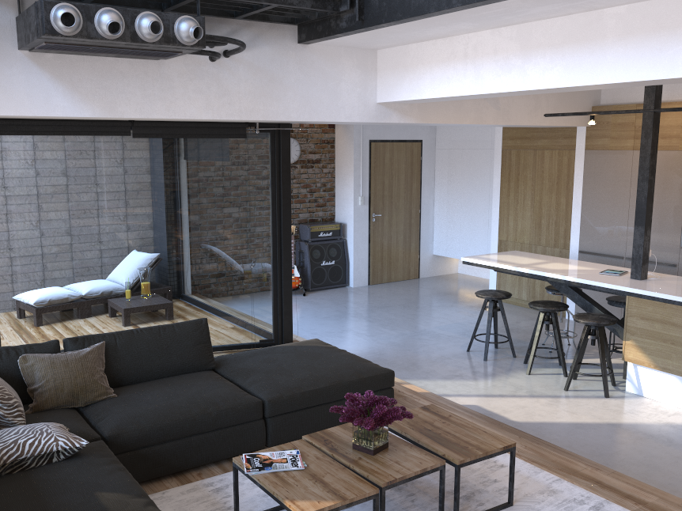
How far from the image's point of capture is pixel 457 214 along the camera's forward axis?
10.6m

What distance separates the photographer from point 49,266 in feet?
19.3

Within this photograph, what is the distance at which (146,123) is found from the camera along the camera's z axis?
550cm

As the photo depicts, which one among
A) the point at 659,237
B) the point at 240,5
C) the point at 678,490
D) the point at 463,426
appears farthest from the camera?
the point at 659,237

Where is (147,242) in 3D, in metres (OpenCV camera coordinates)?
(-1.69, -0.11, 6.10)

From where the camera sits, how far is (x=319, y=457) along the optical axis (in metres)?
3.40

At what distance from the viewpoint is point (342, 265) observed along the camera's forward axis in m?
10.2

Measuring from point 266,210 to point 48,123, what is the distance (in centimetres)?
203

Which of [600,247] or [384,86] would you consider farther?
[600,247]

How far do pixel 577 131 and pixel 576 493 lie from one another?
530 centimetres

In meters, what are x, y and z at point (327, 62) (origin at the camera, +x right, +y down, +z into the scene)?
(-0.12, -1.61, 5.87)

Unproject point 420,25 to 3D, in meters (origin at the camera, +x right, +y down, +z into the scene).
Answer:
(0.55, -1.59, 4.90)

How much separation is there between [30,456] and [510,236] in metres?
6.97

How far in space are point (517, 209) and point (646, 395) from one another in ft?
11.7

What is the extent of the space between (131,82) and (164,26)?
771 mm

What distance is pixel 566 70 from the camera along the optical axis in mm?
4581

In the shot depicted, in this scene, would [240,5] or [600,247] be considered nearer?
[240,5]

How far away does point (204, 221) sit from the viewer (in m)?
6.23

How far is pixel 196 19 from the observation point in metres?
4.44

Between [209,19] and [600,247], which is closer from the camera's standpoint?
[209,19]

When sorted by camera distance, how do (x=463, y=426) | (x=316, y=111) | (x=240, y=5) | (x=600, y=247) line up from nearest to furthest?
(x=463, y=426), (x=240, y=5), (x=316, y=111), (x=600, y=247)

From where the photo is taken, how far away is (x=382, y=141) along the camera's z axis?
1023 cm

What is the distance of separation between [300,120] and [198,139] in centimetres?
96
